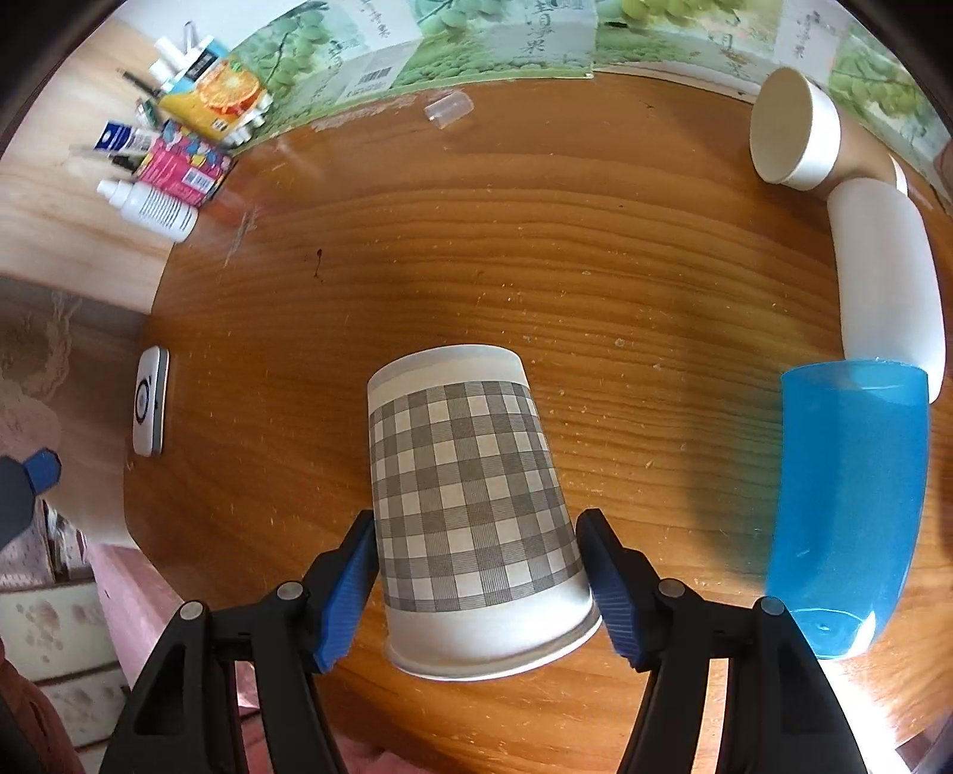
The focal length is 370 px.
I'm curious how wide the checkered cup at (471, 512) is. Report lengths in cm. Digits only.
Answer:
5.2
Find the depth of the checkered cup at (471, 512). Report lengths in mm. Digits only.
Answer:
84
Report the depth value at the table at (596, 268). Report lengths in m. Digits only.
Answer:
0.144
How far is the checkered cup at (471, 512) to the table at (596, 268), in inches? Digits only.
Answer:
4.6
